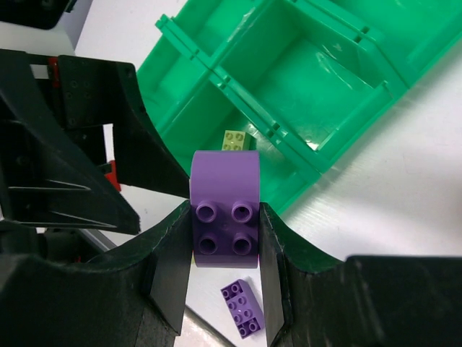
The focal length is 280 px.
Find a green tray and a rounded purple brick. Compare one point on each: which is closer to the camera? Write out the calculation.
Green tray: pixel (303, 87), depth: about 36.9 cm
Rounded purple brick: pixel (225, 181), depth: about 13.5 cm
Compare the depths: 13.5 < 36.9
Answer: rounded purple brick
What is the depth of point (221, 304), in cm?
38.7
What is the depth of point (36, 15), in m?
0.177
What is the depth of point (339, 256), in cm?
32.3
